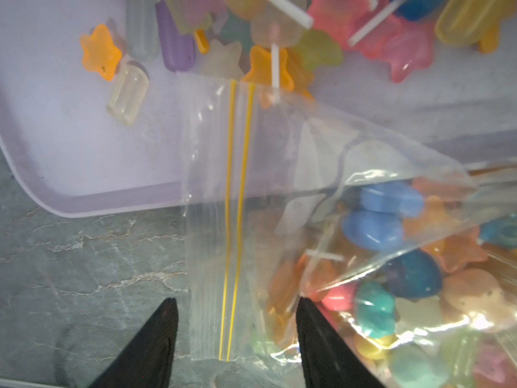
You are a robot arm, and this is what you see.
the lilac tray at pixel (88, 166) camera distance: 0.135 m
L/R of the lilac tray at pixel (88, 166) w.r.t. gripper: Left
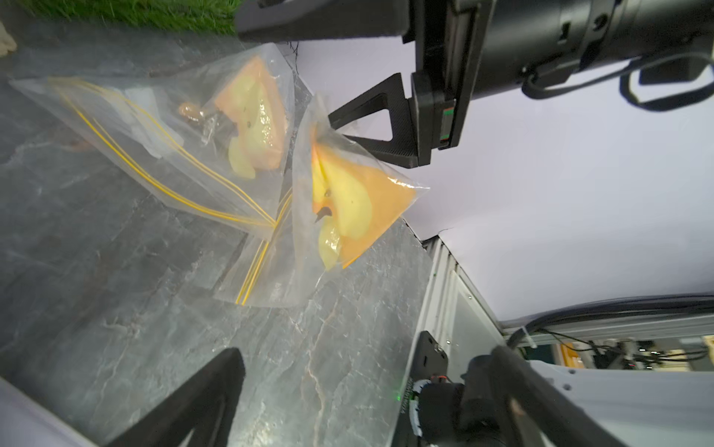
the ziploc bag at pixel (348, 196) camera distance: 0.168 m
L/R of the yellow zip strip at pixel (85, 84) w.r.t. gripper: Left
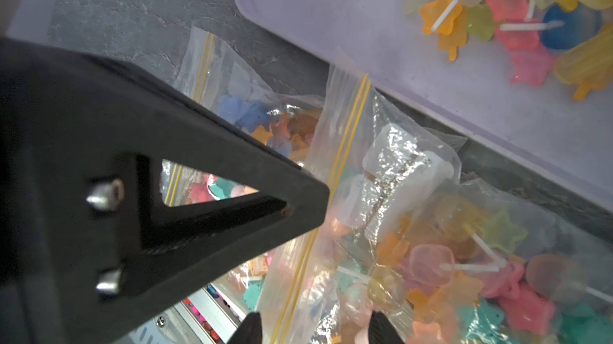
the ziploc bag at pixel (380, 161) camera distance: 0.134 m
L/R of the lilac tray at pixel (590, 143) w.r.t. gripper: Right
